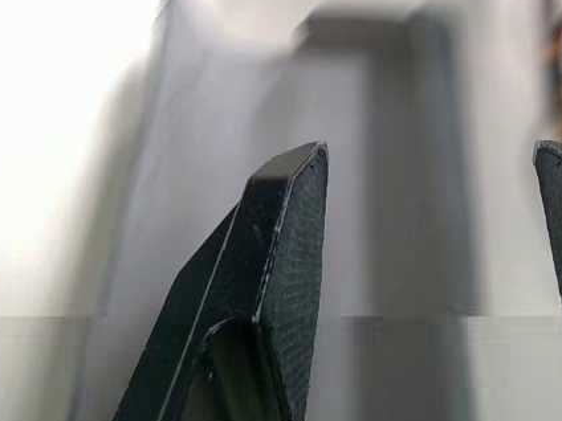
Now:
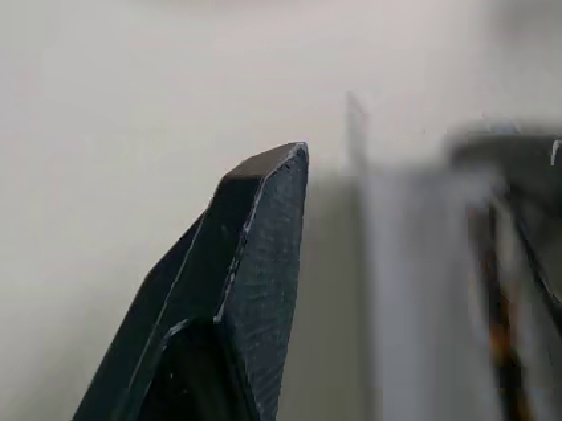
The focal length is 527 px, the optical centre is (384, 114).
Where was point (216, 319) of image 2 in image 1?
on the gripper
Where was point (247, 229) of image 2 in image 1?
on the gripper
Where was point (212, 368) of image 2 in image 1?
on the gripper
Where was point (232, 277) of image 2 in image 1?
on the gripper
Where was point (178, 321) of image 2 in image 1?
on the gripper
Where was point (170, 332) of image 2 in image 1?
on the gripper
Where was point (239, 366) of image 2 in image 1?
on the gripper
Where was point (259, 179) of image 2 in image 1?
on the gripper
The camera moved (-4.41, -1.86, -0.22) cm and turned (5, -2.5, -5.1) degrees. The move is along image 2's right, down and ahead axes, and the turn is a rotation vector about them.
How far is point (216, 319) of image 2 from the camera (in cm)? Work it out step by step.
Same point in image 1: it moves with the camera, so can't triangulate
Depth: about 5.8 cm
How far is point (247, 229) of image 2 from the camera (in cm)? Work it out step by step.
Same point in image 1: it moves with the camera, so can't triangulate
Depth: about 6.8 cm
